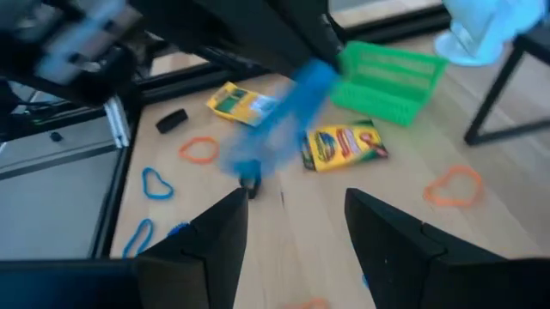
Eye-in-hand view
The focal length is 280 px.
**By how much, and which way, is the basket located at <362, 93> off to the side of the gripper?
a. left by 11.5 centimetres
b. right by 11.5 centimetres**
b.

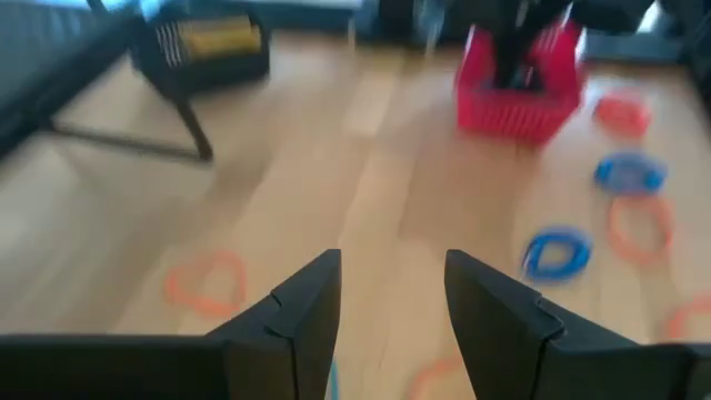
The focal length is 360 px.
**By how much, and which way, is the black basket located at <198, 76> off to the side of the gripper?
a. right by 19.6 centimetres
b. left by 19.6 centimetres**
b.

